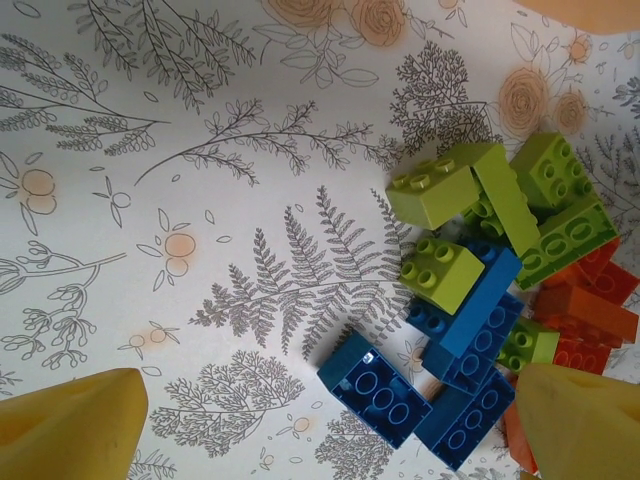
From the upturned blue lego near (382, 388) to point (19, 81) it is 0.208 m.
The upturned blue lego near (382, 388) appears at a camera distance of 0.207 m.
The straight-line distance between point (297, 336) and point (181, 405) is 0.065 m.
